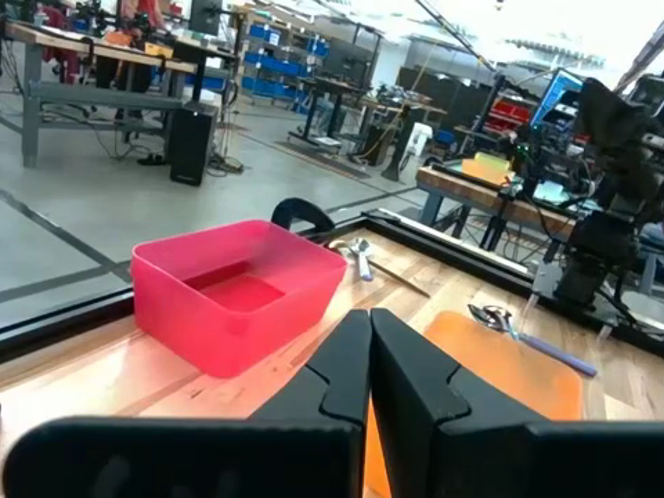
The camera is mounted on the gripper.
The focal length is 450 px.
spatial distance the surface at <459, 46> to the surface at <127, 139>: 3.2 m.
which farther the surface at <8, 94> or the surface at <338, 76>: The surface at <338, 76>.
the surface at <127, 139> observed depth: 3.9 m.
